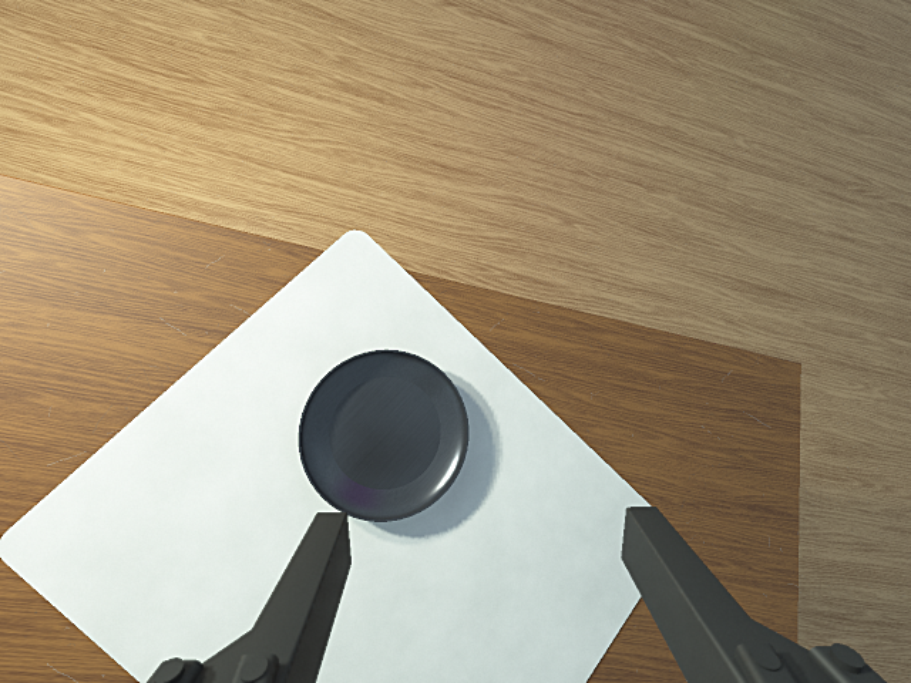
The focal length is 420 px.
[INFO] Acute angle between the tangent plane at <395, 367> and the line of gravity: 65 degrees
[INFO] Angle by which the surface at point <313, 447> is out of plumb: 60 degrees
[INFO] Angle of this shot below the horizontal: 75 degrees
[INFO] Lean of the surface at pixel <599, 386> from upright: 90 degrees
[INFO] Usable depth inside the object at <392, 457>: 1.5 cm
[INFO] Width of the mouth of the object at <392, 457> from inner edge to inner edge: 14.7 cm
